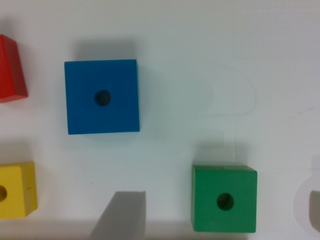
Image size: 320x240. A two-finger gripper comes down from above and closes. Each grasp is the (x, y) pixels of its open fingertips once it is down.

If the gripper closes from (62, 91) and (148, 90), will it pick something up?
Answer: Yes

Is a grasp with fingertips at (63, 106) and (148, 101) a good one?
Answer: Yes

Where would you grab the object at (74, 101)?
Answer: [[61, 99], [149, 97]]

